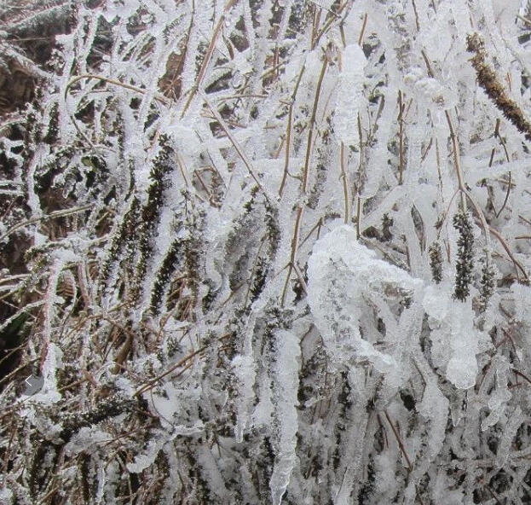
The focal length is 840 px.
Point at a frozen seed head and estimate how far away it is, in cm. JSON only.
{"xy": [464, 256], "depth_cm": 86.4}
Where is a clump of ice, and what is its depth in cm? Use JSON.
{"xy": [350, 293], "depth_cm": 86.1}
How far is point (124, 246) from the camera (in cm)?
92.5
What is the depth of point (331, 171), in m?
0.98
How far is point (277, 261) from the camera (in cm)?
90.2
